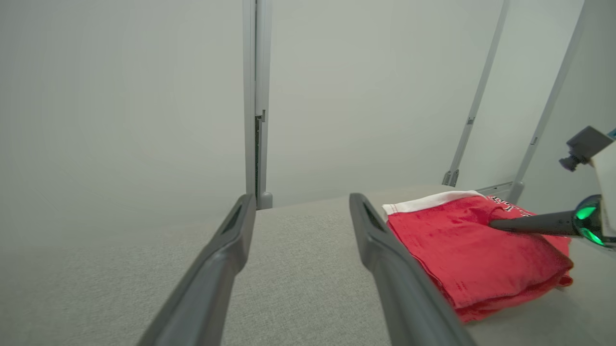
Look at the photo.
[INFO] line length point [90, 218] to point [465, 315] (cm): 80.7
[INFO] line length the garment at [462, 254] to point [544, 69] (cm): 127.1
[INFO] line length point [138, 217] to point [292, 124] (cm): 51.4
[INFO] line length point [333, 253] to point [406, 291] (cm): 27.3
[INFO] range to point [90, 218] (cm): 58.7
